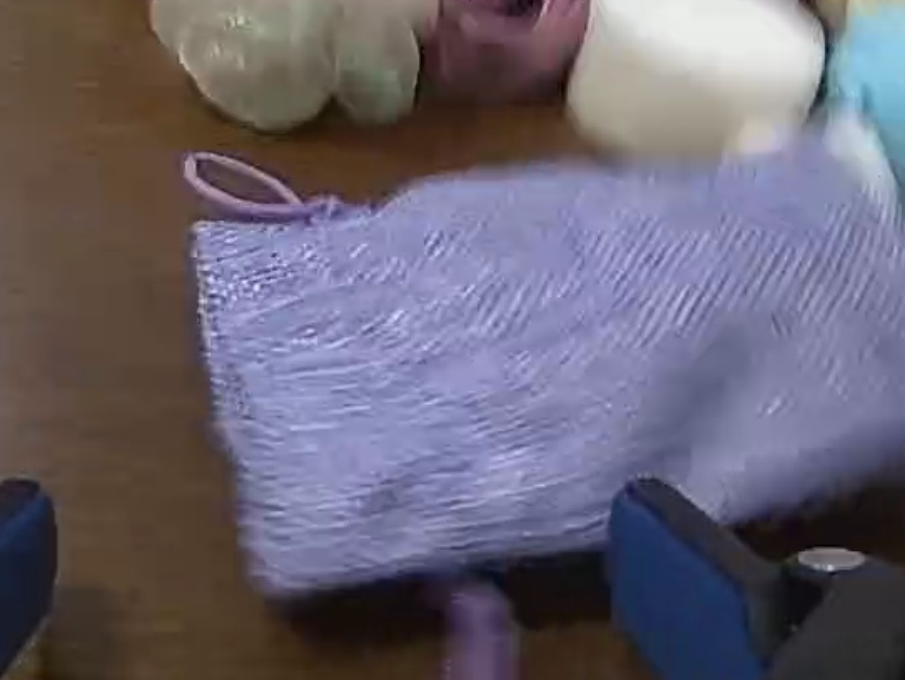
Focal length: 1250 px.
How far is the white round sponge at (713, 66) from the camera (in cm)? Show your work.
Actual span ≈ 5.8 cm
Endpoints: (581, 44), (820, 84)
Span in the image = √((820 − 581)² + (84 − 44)²) = 242 px
Depth = focal length × actual span ÷ span in the image = 1250 × 5.8 ÷ 242 = 30.0 cm
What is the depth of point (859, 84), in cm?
27.9
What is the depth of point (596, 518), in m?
0.17
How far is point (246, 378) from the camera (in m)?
0.19
